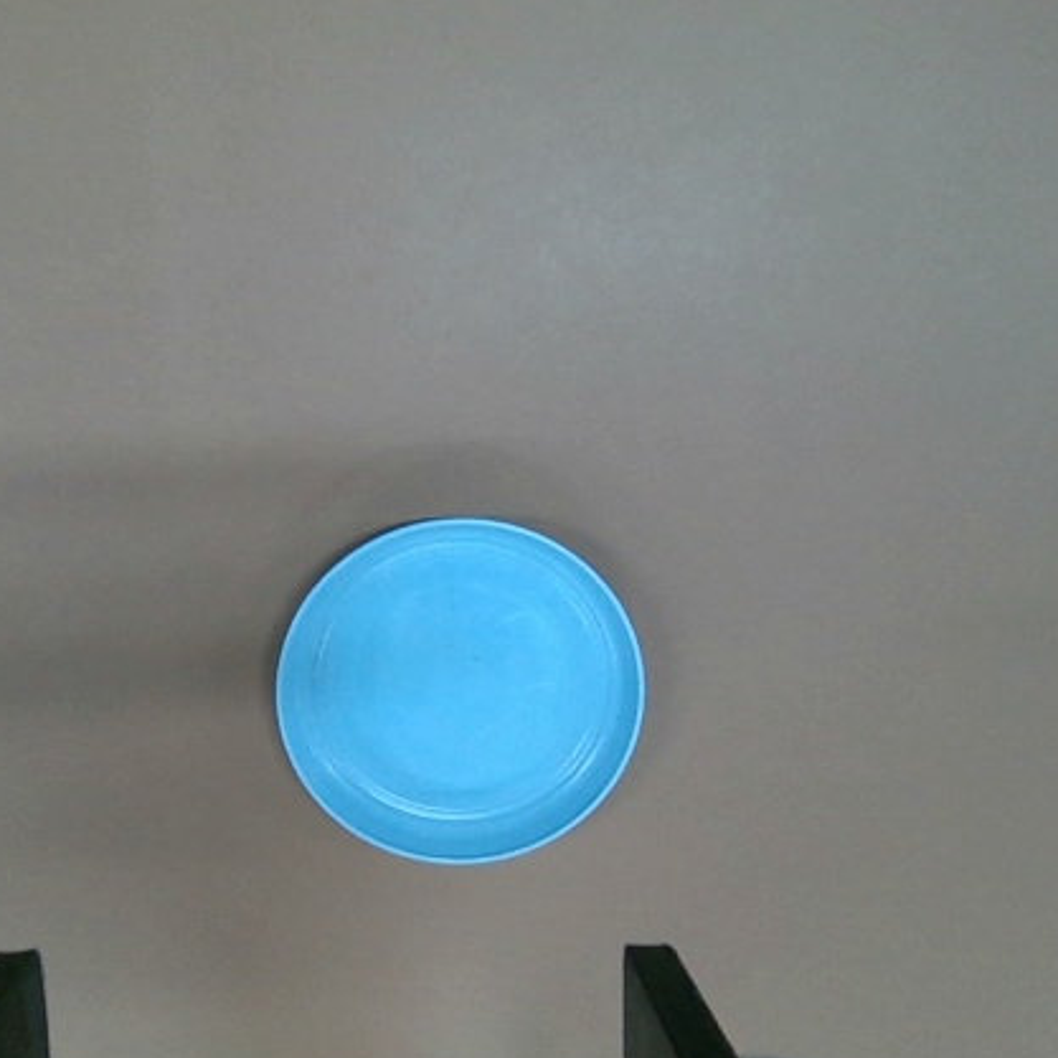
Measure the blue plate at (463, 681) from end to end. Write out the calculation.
True span ≈ 19.5 cm
Opposite edges: (277, 690), (643, 690)
Span in pixels = 643 - 277 = 366 px
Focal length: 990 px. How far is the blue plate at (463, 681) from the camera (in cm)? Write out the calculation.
Depth = focal length × true span / span in pixels = 990 × 19.5 / 366 = 52.7 cm
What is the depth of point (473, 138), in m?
0.474
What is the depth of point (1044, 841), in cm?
56.4
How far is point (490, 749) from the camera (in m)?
0.552
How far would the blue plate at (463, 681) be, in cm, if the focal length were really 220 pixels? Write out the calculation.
Depth = focal length × true span / span in pixels = 220 × 19.5 / 366 = 11.7 cm
